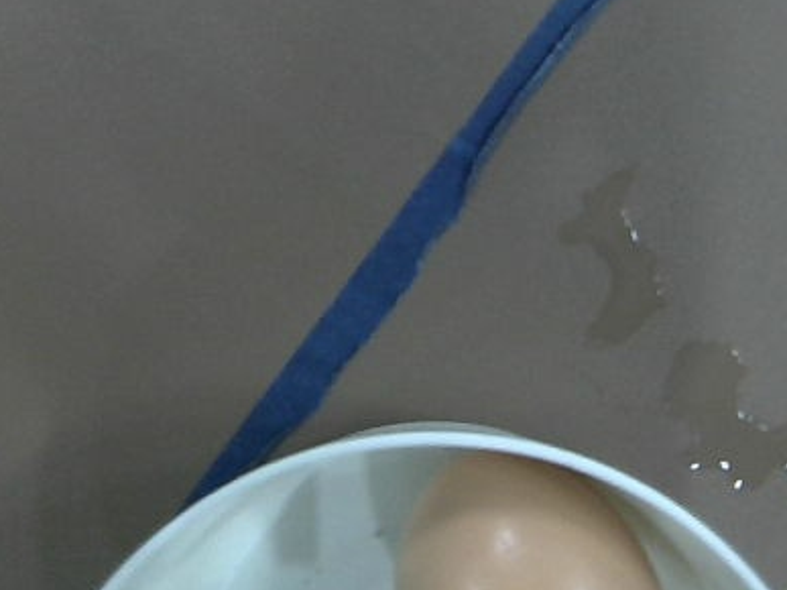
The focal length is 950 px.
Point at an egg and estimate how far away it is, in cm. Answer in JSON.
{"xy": [519, 566], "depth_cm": 14.8}
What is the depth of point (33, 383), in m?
0.183
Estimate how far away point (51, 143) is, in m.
0.182
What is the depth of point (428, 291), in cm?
18.3
